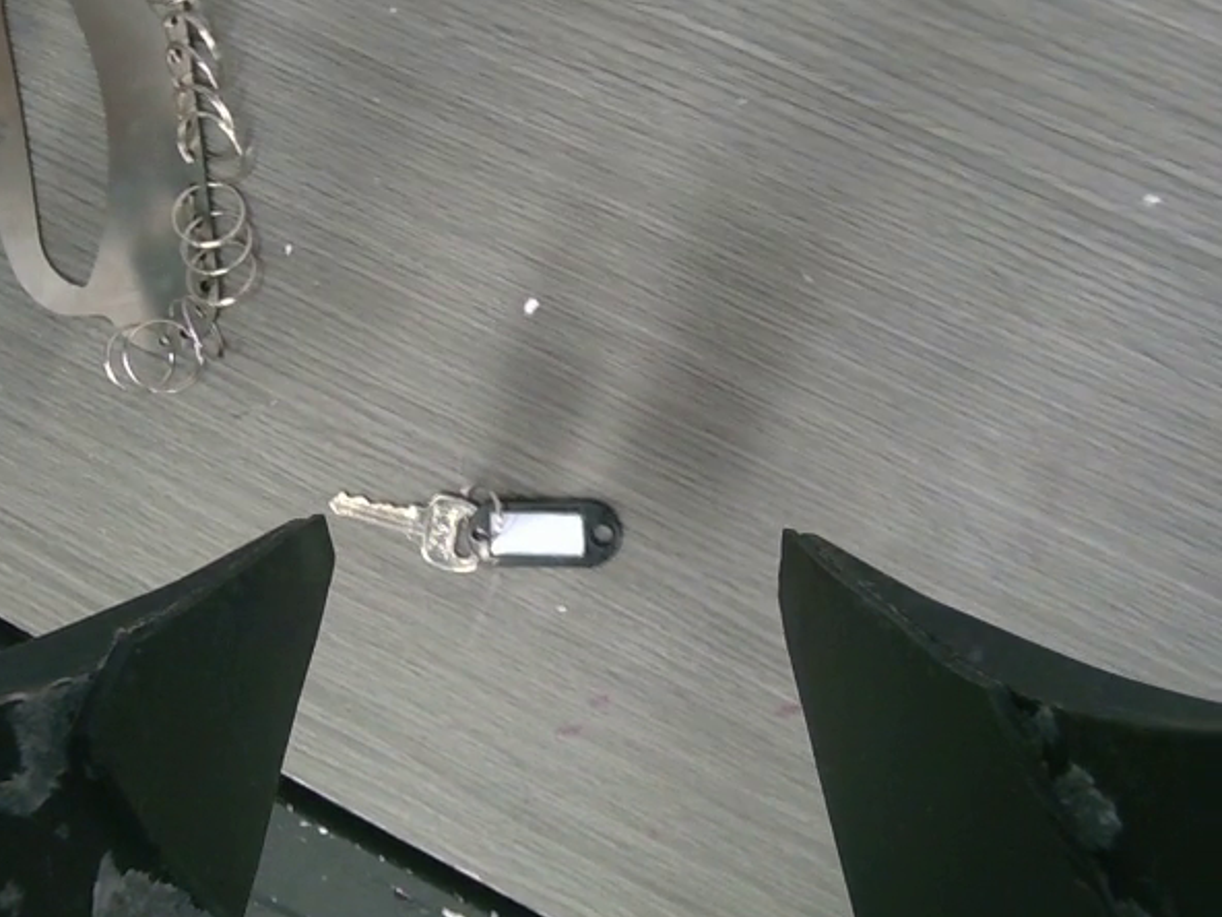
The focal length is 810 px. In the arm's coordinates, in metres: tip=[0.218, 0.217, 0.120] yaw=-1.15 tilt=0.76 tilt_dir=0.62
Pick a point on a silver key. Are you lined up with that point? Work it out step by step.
Silver key: pixel (430, 523)
Where the gripper would land, going straight down: (616, 463)
Error right in the image: about -0.060 m
Error up in the image: about -0.022 m
Image right, in the arm's axes = (cos(yaw), sin(yaw)) = (cos(-1.15), sin(-1.15)) = (0.408, -0.913)
Image up, in the arm's axes = (-sin(yaw), cos(yaw)) = (0.913, 0.408)
Move = error right * image right + error up * image up = -0.060 * (0.408, -0.913) + (-0.022) * (0.913, 0.408) = (-0.045, 0.046) m
Goal = tip + move = (0.218, 0.217) + (-0.045, 0.046) = (0.173, 0.263) m
Distance to move = sqrt((-0.045)^2 + 0.046^2) = 0.064 m
Lined up (within 0.02 m)? 0.064 >= 0.02, so no
